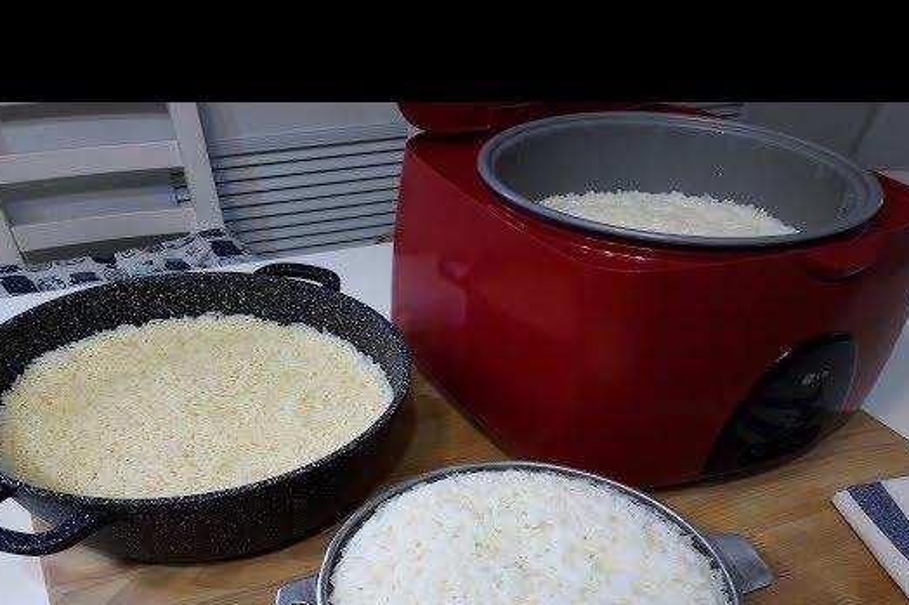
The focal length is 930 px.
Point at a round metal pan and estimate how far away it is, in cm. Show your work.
Position in the image: (314, 590)
Edges: (276, 593), (769, 572)
Apparent size = √((769 − 276)² + (593 − 572)²) = 493 px
Actual size ≈ 29.4 cm
Distance from the camera = focal length × actual size / apparent size = 930 × 29.4 / 493 = 55.5 cm
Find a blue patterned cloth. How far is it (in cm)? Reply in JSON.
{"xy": [110, 267], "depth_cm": 130.1}
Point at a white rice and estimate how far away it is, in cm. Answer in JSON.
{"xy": [184, 408], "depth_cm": 69.4}
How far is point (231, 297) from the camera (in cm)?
77.7
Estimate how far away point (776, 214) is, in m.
0.731
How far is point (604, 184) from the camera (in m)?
0.773
